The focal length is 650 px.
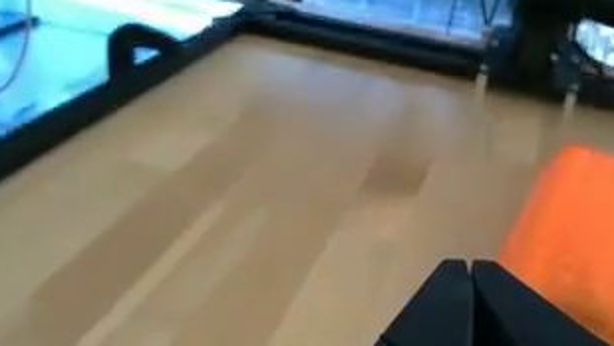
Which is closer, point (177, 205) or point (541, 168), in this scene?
point (177, 205)

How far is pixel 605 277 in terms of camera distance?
34.3cm

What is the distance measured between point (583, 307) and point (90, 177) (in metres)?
0.371

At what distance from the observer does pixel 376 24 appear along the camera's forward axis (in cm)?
87.3

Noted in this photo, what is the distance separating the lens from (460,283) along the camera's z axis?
90 millimetres

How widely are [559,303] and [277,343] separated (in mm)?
161

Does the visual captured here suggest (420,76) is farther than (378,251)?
Yes

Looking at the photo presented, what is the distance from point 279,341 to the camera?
0.377 m

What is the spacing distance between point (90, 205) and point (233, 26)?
402 millimetres

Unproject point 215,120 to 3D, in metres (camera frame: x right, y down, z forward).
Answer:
(-0.082, -0.049, 0.623)

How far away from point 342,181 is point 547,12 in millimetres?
349

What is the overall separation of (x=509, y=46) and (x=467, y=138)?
188 millimetres

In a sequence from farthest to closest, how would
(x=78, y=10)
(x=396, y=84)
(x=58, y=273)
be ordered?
1. (x=78, y=10)
2. (x=396, y=84)
3. (x=58, y=273)

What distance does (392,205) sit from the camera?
512 millimetres

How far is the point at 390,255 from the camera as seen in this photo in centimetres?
45.4

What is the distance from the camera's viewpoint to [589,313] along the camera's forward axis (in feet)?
1.058

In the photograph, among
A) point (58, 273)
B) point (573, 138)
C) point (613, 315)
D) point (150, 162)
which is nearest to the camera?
point (613, 315)

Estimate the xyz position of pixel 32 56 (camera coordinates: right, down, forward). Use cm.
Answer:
(-120.0, -51.5, 308.8)

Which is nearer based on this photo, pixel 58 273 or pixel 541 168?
pixel 58 273

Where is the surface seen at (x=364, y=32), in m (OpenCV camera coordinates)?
(0.078, -0.183, 0.845)

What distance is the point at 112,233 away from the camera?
460mm

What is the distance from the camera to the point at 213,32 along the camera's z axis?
78.9cm

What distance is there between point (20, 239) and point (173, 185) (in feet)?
0.369
